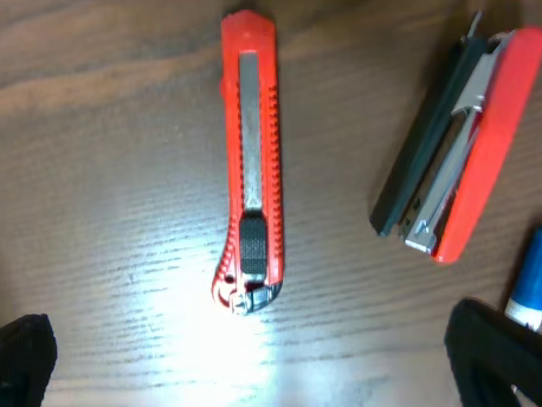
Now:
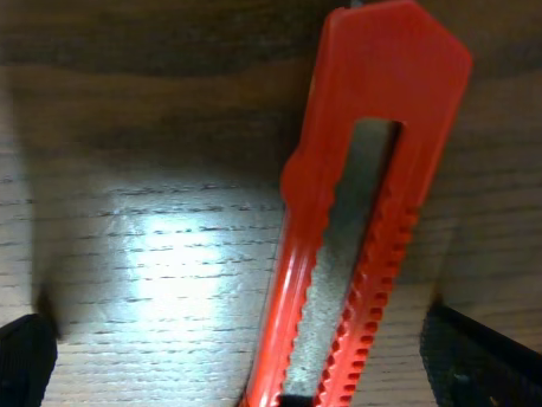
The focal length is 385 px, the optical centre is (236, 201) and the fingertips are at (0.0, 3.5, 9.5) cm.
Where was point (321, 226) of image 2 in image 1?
[236, 103]
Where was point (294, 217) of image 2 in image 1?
[226, 101]
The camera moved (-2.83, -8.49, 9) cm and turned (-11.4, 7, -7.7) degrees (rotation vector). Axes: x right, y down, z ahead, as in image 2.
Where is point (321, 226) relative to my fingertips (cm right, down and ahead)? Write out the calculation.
Match in image 1: (236, 103)
Lens distortion: small
Corrected for the turn = (236, 103) rotated by (11.4, -7, 7.7) degrees = (207, 13)
Disparity in y = 13 - 226 = -213 px
Pixels from centre = 13 - 201 = -188 px
Depth = (focal length · move down - pixels from centre · move ahead) / disparity = (385 · (-8.49) - (-188) · 9) / (-213) = (-3268.65 - (-1692)) / (-213) = -1576.65 / (-213) = 7.4 cm
Right of the camera = (x - centre x) · depth / focal length = (321 - 236) · 7.4 / 385 = 1.6 cm
Down from the camera = (y - centre y) · depth / focal length = (226 - 201) · 7.4 / 385 = 0.5 cm
From the fingertips = (right, down, depth) - fingertips = (1.6, 0.5, 7.4) - (0.0, 3.5, 9.5) = (1.6, -3.0, -2.1) cm
Would the fingertips close on that exact spot? no
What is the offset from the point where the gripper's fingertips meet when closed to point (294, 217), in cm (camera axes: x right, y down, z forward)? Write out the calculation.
Match in image 1: (226, 101)
Lens distortion: small
Corrected for the turn = (226, 101) rotated by (11.4, -7, 7.7) degrees = (196, 9)
Disparity in y = 9 - 217 = -208 px
Pixels from centre = 9 - 201 = -192 px
Depth = (focal length · move down - pixels from centre · move ahead) / disparity = (385 · (-8.49) - (-192) · 9) / (-208) = (-3268.65 - (-1728)) / (-208) = -1540.65 / (-208) = 7.4 cm
Right of the camera = (x - centre x) · depth / focal length = (294 - 236) · 7.4 / 385 = 1.1 cm
Down from the camera = (y - centre y) · depth / focal length = (217 - 201) · 7.4 / 385 = 0.3 cm
From the fingertips = (right, down, depth) - fingertips = (1.1, 0.3, 7.4) - (0.0, 3.5, 9.5) = (1.1, -3.2, -2.1) cm
Would the fingertips close on that exact spot? no
